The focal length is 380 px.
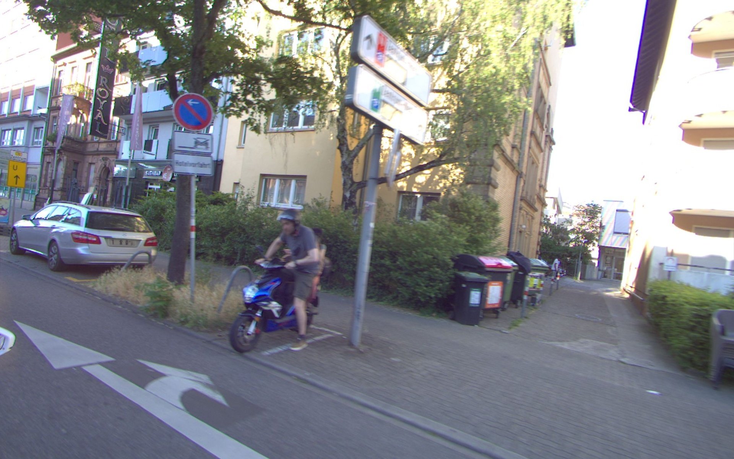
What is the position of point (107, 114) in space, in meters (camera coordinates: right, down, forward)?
(-16.98, -7.84, 24.57)

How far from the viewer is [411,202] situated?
44.0 feet

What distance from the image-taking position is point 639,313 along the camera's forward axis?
542 inches

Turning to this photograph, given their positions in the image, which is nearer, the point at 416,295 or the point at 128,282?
the point at 128,282

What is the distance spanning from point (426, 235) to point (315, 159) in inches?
274

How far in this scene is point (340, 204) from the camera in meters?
14.2

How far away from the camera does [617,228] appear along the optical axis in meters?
36.5

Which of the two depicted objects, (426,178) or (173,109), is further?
(426,178)

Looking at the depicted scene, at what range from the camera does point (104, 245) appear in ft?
26.6

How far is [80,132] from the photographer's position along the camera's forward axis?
29.7m

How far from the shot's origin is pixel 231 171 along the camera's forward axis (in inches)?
772

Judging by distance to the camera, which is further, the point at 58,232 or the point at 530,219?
the point at 530,219

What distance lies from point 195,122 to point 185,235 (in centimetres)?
193

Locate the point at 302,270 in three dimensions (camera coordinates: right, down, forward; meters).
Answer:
(-0.88, 0.40, 5.06)

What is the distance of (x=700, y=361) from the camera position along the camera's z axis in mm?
6381

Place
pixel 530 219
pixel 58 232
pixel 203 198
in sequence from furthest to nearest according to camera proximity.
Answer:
pixel 530 219, pixel 203 198, pixel 58 232

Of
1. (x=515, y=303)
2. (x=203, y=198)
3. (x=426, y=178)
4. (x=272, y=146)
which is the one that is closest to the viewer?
(x=515, y=303)

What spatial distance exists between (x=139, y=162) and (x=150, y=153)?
207cm

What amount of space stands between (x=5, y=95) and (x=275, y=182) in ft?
140

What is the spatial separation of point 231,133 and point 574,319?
57.9 feet

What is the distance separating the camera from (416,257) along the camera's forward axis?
8897mm

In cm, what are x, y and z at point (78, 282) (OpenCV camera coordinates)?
(-575, 81, 747)

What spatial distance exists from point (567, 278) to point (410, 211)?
24.1m
